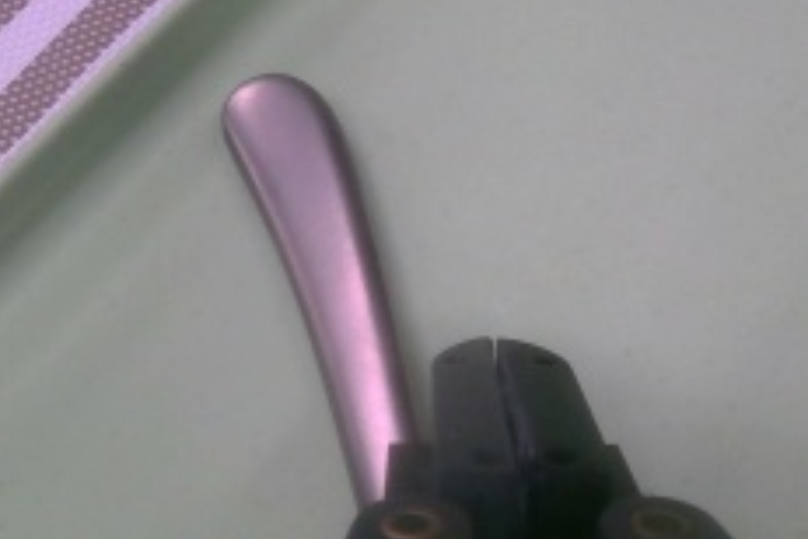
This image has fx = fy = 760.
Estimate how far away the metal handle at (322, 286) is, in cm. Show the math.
Real size ≈ 1.4 cm
Edge pixels: (294, 297), (376, 267)
Size in pixels = √((376 − 294)² + (297 − 267)²) = 87 px
Distance = focal length × real size / size in pixels = 760 × 1.4 / 87 = 12.2 cm
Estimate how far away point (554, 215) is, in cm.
12.5
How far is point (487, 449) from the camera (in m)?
0.080
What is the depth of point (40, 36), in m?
0.147
